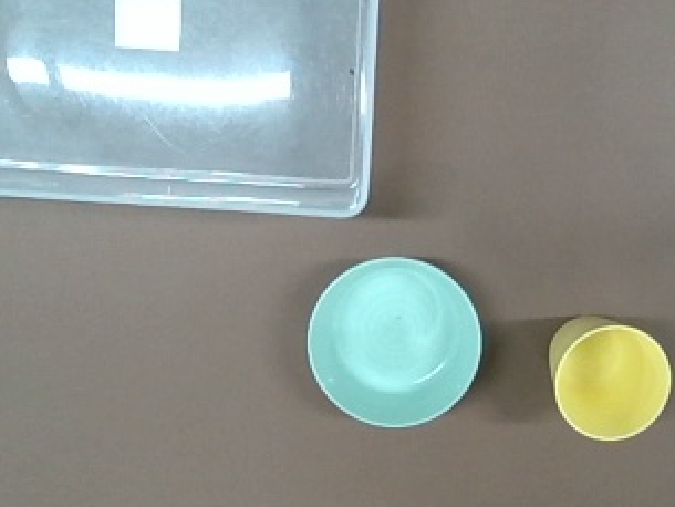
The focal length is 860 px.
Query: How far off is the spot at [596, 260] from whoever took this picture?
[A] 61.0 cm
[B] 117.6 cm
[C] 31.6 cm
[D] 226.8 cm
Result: [A] 61.0 cm
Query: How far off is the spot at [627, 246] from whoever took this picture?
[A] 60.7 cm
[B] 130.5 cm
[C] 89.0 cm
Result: [A] 60.7 cm
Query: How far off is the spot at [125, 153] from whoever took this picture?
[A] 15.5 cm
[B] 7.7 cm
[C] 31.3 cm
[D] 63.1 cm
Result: [D] 63.1 cm
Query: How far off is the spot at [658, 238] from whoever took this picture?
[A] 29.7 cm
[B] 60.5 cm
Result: [B] 60.5 cm
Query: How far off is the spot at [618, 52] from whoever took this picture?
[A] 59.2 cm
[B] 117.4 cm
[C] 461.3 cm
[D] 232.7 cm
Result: [A] 59.2 cm
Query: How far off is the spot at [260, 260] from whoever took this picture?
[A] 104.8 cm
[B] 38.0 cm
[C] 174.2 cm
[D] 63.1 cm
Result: [D] 63.1 cm
